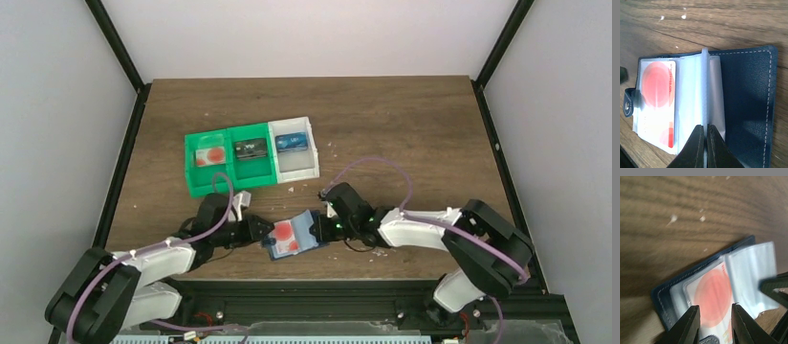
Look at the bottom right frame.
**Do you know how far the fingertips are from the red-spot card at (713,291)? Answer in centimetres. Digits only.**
3.7

